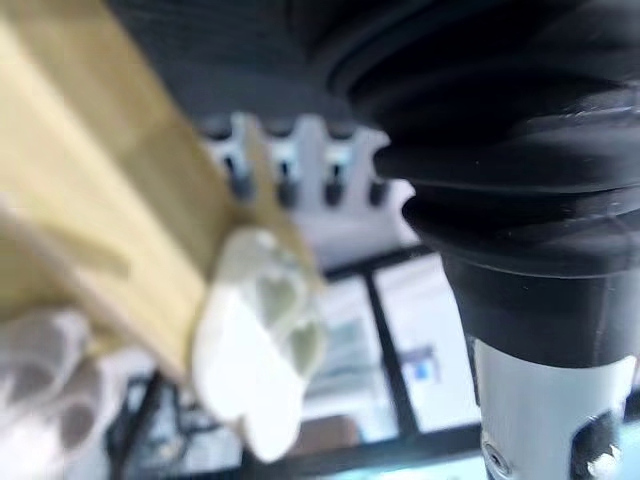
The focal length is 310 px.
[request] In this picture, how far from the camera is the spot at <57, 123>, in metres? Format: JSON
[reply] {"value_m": 0.208}
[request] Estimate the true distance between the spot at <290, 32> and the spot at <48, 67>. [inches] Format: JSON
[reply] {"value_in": 9.3}
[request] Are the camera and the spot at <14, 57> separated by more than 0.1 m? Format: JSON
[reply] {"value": true}
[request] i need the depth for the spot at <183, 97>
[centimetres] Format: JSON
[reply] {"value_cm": 9.6}
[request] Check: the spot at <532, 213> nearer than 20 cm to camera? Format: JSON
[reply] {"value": true}
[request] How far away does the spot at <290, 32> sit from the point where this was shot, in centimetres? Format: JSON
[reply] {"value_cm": 6.9}
